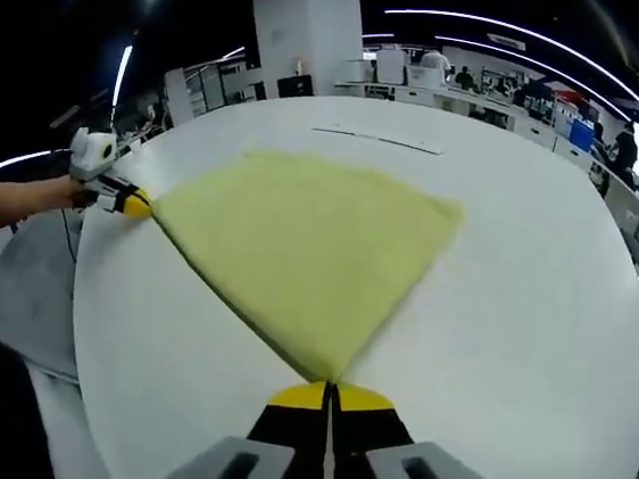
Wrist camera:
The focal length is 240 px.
more distant of the point at 383,390 / the point at 323,208: The point at 323,208
the point at 198,381 distance from lens: 0.120 meters
extra camera distance the point at 267,79 compared to the point at 155,387: 2.534 meters
viewer distance to the point at 413,79: 1.794 meters
the point at 273,171 z-depth: 0.332 meters
